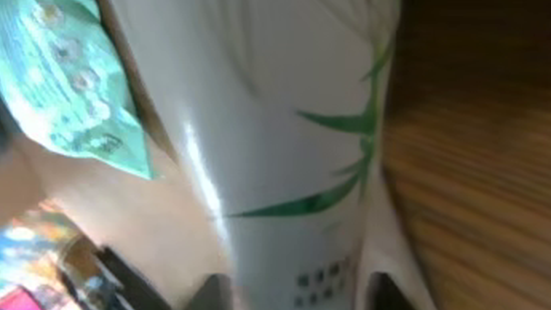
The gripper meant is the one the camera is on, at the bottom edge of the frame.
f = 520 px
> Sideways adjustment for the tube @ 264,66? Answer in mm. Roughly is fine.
3 millimetres left.
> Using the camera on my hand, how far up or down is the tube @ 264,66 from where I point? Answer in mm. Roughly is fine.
Jog 47 millimetres up.
